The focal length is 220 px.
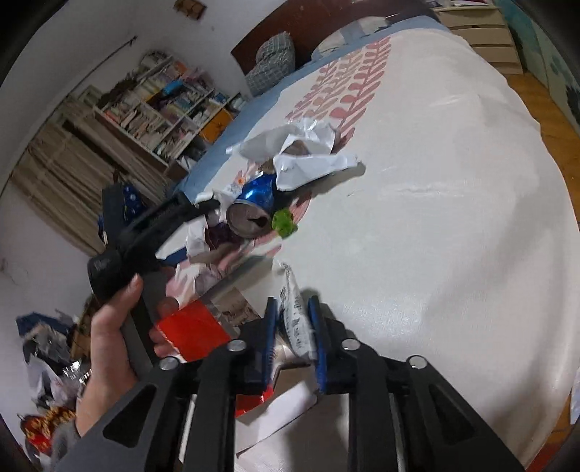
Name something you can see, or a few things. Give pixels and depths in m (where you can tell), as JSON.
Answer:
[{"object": "printed snack wrapper", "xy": [293, 312]}, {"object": "bookshelf", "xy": [163, 105], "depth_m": 1.752}, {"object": "small green scrap", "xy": [285, 223], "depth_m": 0.199}, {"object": "cream bedspread", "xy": [452, 217], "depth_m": 0.104}, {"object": "blue drink can", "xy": [253, 207], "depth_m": 0.219}]

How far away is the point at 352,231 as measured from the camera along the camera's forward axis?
149 millimetres

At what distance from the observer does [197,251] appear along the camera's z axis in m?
0.25

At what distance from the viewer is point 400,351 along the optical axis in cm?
8.6

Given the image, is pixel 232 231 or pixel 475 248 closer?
pixel 475 248

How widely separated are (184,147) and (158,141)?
0.37 m

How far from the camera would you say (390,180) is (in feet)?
0.51

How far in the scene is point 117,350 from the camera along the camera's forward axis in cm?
13.3

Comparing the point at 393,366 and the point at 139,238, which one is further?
the point at 139,238

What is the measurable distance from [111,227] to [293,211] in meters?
0.19

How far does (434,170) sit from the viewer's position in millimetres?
129

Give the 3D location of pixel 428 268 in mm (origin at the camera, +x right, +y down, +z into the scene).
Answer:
(71, 10, 100)

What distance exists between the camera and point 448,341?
3.00 inches

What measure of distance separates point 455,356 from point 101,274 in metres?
0.24

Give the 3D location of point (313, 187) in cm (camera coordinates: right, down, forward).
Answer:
(2.3, -6.4, 22.4)

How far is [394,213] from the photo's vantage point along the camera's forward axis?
0.13 metres

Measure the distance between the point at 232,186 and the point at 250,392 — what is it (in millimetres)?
472

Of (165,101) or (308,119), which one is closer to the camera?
(308,119)
